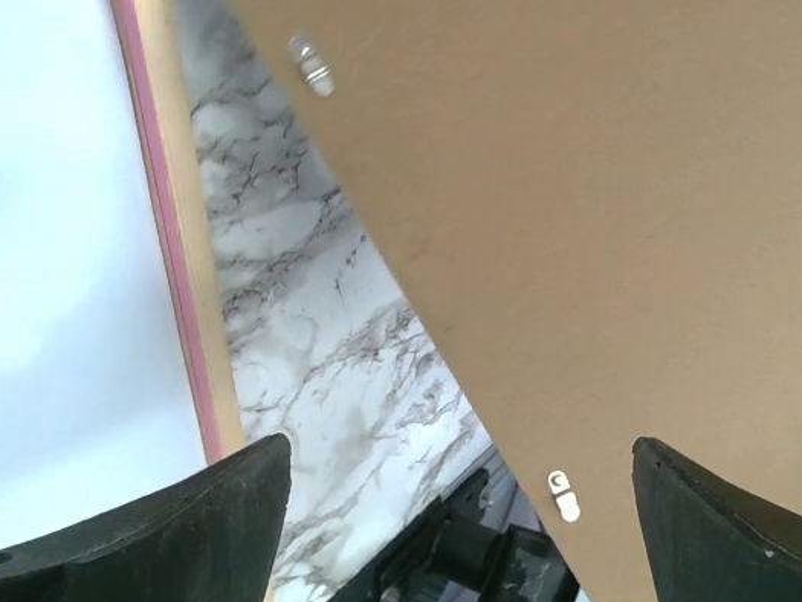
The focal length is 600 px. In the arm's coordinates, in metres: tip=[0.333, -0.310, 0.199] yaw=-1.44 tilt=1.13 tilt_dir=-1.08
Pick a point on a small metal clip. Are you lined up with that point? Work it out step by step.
Small metal clip: at (315, 69)
Going straight down, the gripper lands at: (25, 308)
Offset right in the picture ≈ 0.083 m
Offset up in the picture ≈ 0.076 m
Picture right, in the arm's axes = (cos(yaw), sin(yaw)) = (cos(-1.44), sin(-1.44)) = (0.130, -0.991)
Picture up, in the arm's axes = (-sin(yaw), cos(yaw)) = (0.991, 0.130)
Move = offset right × picture right + offset up × picture up = 0.083 × (0.130, -0.991) + 0.076 × (0.991, 0.130) = (0.086, -0.072) m
Target = tip + move = (0.333, -0.310) + (0.086, -0.072) = (0.419, -0.382) m
Distance to move = √(0.086² + (-0.072)²) = 0.112 m
Lined up (within 0.02 m)? 0.112 ≥ 0.02, so no
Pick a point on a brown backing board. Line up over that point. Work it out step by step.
Brown backing board: at (677, 222)
Going straight down, the gripper lands at: (25, 308)
Offset right in the picture ≈ 0.146 m
Offset up in the picture ≈ 0.019 m
Picture right, in the arm's axes = (cos(yaw), sin(yaw)) = (cos(-1.44), sin(-1.44)) = (0.130, -0.991)
Picture up, in the arm's axes = (-sin(yaw), cos(yaw)) = (0.991, 0.130)
Move = offset right × picture right + offset up × picture up = 0.146 × (0.130, -0.991) + 0.019 × (0.991, 0.130) = (0.038, -0.142) m
Target = tip + move = (0.333, -0.310) + (0.038, -0.142) = (0.371, -0.452) m
Distance to move = √(0.038² + (-0.142)²) = 0.147 m
Lined up before moving (within 0.02 m)? 0.147 ≥ 0.02, so no
